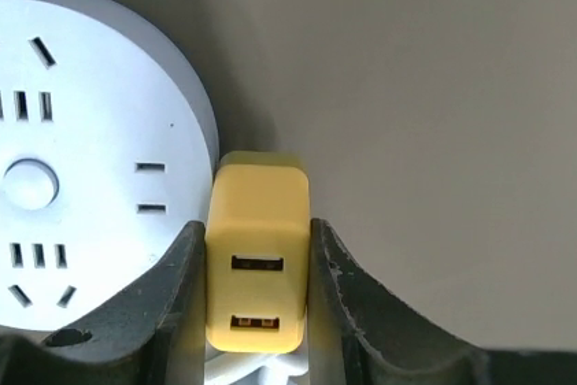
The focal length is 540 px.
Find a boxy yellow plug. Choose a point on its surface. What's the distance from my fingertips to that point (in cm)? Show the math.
Where the fingertips would meet: at (261, 231), depth ≈ 14.9 cm
Boxy yellow plug: at (258, 211), depth ≈ 13.0 cm
Forward = object depth - fingertip depth = 13.0 - 14.9 = -1.9 cm
Right of the fingertips ≈ 0.0 cm
Down from the fingertips ≈ -0.7 cm
Total distance = √(forward² + right² + down²) = √((-1.9)² + 0.0² + (-0.7)²) = 2.0 cm
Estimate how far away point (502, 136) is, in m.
0.198
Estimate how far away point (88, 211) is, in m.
0.152
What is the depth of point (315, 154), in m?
0.191
